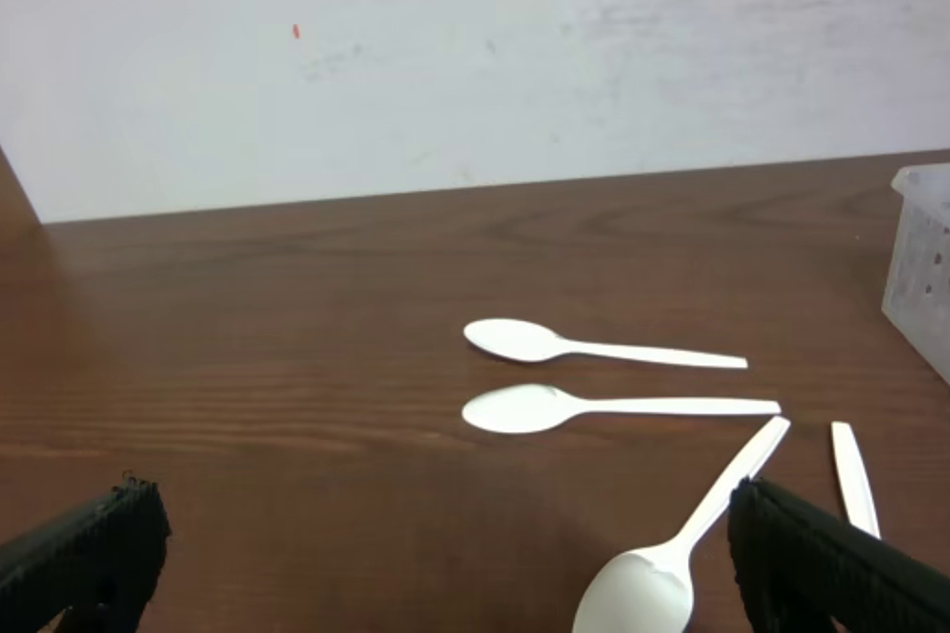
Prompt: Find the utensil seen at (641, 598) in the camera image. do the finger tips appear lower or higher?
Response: Higher.

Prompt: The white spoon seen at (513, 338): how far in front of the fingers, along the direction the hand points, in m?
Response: Around 0.264m.

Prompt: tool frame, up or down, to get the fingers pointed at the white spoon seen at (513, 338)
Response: Down.

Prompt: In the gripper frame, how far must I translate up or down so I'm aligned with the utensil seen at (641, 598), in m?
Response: Down 0.141m.

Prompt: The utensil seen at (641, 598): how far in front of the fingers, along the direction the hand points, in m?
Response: Around 0.093m.

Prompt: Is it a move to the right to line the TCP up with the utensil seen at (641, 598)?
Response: Yep.

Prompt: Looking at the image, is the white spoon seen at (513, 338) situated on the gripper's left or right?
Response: Right.

